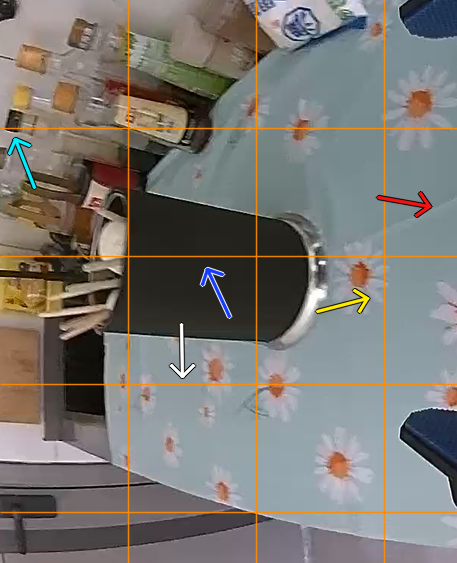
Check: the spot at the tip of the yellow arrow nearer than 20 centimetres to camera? No.
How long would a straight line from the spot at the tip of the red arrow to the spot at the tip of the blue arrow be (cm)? That's roughly 15.8 centimetres.
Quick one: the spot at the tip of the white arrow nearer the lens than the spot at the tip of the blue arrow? No.
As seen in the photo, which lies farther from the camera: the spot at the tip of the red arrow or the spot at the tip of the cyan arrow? The spot at the tip of the cyan arrow.
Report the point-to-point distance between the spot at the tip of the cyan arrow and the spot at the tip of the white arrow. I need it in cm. It comes to 49.3 centimetres.
